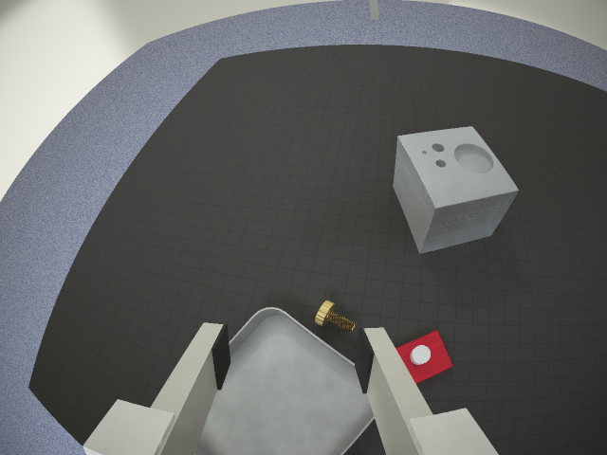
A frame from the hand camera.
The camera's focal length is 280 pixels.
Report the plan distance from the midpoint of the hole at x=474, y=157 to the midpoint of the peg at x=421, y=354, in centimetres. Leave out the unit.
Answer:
17.8
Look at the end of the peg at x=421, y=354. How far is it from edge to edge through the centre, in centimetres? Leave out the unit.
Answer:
1.6
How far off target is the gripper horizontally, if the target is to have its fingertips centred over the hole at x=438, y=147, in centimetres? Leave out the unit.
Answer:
22.2
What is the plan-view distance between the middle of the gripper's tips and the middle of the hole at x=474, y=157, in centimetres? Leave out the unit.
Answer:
23.1
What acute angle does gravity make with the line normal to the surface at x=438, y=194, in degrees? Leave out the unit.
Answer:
0
